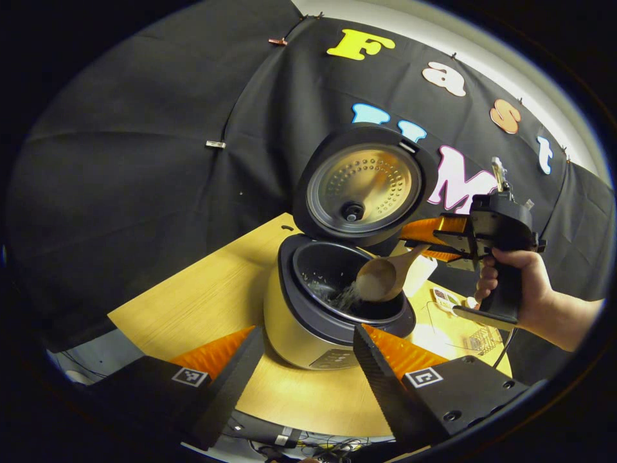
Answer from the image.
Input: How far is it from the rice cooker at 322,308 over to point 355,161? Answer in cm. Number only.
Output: 24.2
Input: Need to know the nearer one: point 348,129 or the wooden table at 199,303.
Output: point 348,129
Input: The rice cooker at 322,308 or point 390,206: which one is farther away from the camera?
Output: point 390,206
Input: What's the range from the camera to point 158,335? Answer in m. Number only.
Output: 0.211
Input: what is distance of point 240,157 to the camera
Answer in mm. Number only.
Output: 800
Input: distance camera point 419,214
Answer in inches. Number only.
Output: 31.1
